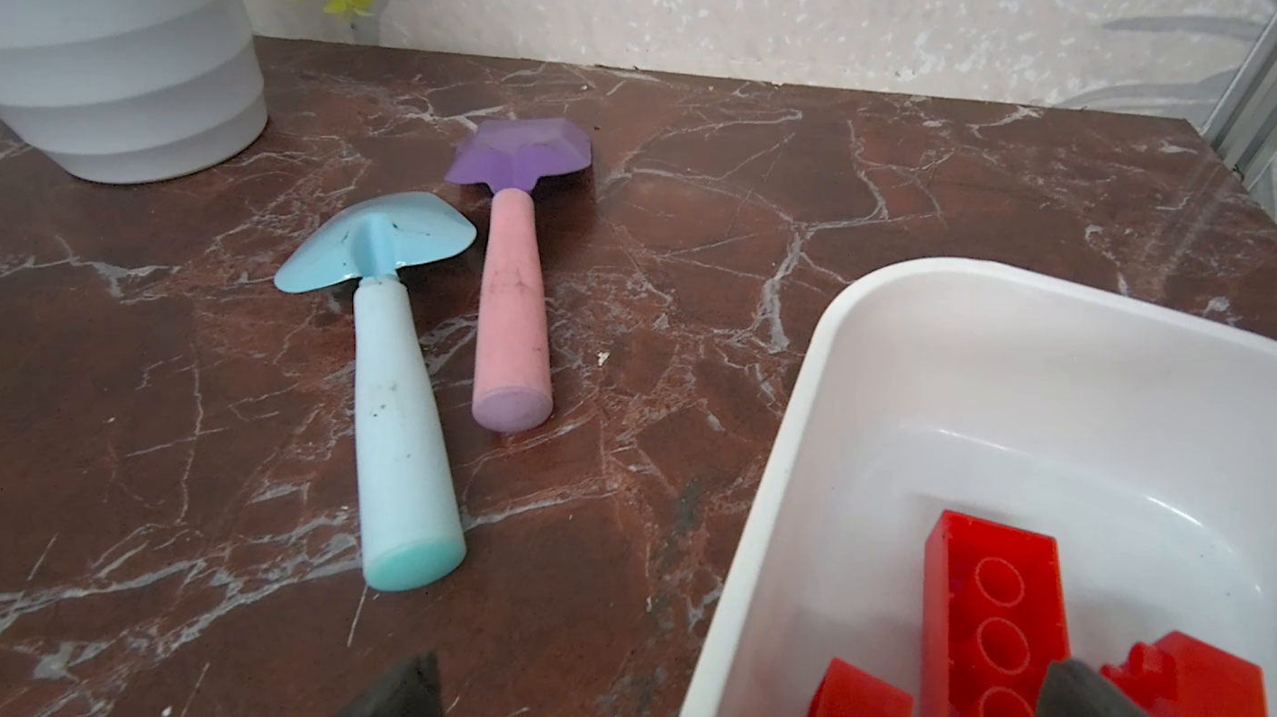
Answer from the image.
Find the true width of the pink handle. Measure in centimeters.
2.3
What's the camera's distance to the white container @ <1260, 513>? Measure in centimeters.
18.6
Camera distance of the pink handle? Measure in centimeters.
19.9
